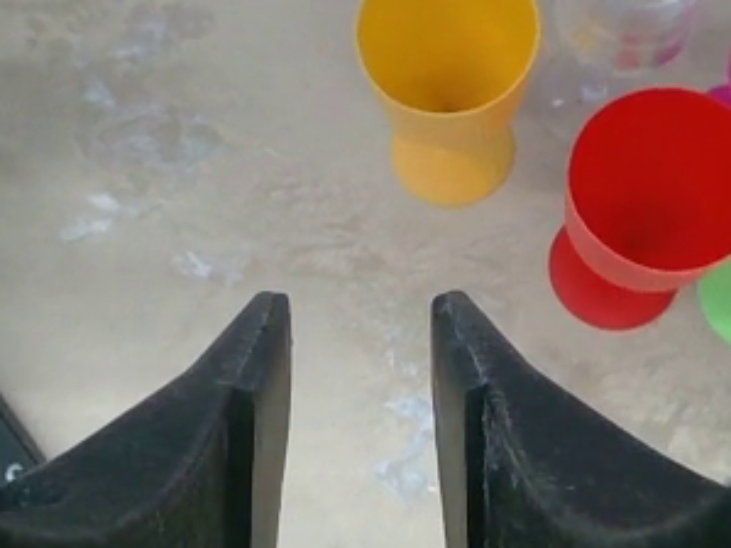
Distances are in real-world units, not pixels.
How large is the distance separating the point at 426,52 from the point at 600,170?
0.105 m

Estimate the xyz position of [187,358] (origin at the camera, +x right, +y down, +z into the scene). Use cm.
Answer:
(-10.6, 4.9, 57.2)

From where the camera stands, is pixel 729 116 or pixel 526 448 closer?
pixel 526 448

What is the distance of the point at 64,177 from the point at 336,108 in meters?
0.176

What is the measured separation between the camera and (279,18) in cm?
61.2

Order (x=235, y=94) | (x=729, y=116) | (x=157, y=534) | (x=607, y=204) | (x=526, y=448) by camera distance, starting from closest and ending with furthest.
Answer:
(x=157, y=534) < (x=526, y=448) < (x=729, y=116) < (x=607, y=204) < (x=235, y=94)

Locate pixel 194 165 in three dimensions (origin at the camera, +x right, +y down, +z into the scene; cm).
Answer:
(-10.7, -6.8, 59.7)

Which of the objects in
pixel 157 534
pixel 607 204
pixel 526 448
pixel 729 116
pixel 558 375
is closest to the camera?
pixel 157 534

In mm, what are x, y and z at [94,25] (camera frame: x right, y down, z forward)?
(-179, -164, 622)

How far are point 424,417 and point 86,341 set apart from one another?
0.206m

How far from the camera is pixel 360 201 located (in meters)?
0.583

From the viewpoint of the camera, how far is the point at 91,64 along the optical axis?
2.022ft

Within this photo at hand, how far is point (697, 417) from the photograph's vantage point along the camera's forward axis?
0.541 meters

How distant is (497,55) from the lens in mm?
467

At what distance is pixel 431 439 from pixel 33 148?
1.014 feet

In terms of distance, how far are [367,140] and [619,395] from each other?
211 mm

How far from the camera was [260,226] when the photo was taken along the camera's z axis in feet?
1.918

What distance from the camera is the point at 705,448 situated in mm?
537

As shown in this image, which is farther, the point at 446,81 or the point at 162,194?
the point at 162,194

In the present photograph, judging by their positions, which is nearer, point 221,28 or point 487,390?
point 487,390

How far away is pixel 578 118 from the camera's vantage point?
0.581 m

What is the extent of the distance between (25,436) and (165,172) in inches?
6.94

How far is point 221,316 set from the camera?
0.576 meters
